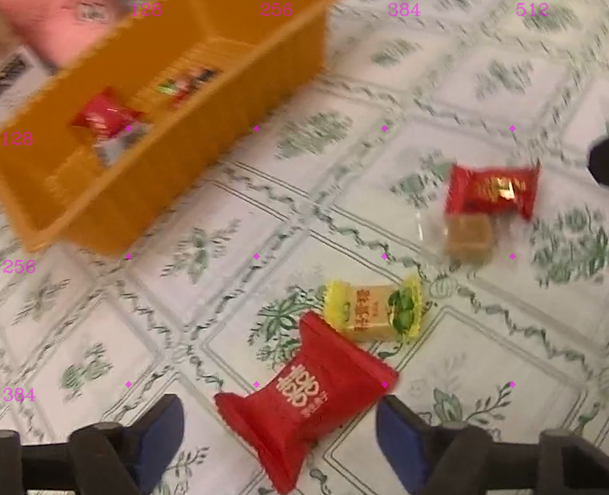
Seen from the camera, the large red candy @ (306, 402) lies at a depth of 0.169 meters.
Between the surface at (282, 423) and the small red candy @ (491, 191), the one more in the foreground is the surface at (282, 423).
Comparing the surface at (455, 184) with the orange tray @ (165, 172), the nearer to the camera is the surface at (455, 184).
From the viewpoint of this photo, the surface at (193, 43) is 0.426 meters away.
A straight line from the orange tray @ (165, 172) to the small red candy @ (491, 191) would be 0.185 meters long.
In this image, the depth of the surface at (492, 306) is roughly 0.194 meters.
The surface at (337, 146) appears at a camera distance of 0.285 meters.
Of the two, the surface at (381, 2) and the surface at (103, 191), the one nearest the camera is the surface at (103, 191).
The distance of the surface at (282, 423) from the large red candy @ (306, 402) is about 0.012 meters.
